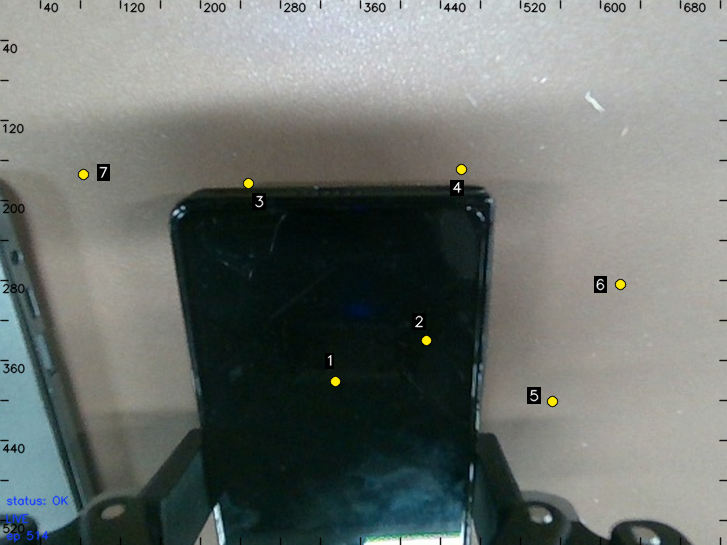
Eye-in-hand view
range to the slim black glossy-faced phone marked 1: 124 millimeters
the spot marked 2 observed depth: 120 millimeters
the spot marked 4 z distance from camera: 128 millimeters
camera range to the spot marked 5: 148 millimeters
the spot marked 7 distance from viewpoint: 130 millimeters
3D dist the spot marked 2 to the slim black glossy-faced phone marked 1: 23 millimeters
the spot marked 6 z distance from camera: 137 millimeters
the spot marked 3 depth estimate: 130 millimeters
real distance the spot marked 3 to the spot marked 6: 98 millimeters
